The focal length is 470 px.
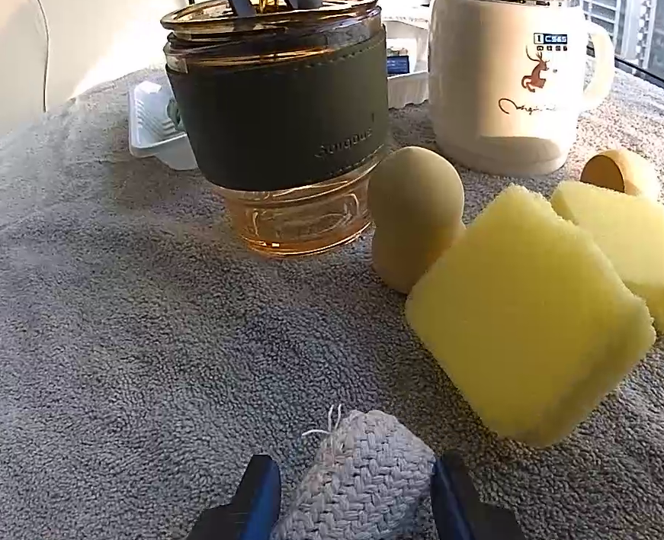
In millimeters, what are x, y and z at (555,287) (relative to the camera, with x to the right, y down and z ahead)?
(61, 3, 120)

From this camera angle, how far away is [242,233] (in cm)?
21.8

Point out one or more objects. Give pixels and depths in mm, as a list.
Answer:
- white woven roll [350,519]: 93 mm
- towel-covered bench [91,335]: 192 mm
- amber tumbler [281,99]: 153 mm
- white mug [510,84]: 208 mm

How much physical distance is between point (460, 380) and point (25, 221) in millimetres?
314

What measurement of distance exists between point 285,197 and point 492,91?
11.9 cm

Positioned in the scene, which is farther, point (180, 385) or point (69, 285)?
point (69, 285)

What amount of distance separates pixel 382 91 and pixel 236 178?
66mm

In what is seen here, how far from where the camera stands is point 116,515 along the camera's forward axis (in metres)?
0.127

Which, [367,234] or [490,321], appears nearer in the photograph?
[490,321]

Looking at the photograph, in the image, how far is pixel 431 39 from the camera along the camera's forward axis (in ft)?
0.761

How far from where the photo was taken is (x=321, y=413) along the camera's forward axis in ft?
0.488

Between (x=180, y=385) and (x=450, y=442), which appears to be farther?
(x=180, y=385)

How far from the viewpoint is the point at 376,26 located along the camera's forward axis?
0.161 metres

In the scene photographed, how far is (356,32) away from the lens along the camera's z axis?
15.1 centimetres

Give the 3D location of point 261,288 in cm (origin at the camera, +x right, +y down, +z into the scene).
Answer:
(-2.9, 0.7, 19.5)

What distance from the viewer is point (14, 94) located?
1.818ft

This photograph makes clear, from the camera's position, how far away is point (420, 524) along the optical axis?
117 mm
